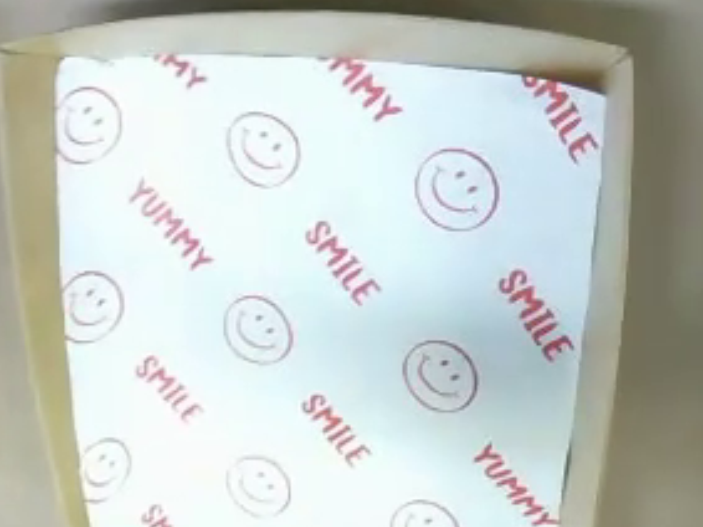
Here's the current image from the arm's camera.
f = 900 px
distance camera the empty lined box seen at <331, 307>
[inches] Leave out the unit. 8.1
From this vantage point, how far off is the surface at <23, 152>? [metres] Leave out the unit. 0.194
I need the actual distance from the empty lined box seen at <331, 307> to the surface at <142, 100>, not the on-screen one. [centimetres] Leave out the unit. 6.5
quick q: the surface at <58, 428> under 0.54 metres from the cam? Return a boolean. True
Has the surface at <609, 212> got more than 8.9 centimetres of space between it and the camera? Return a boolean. True
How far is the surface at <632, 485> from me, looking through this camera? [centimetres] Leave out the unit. 19.4
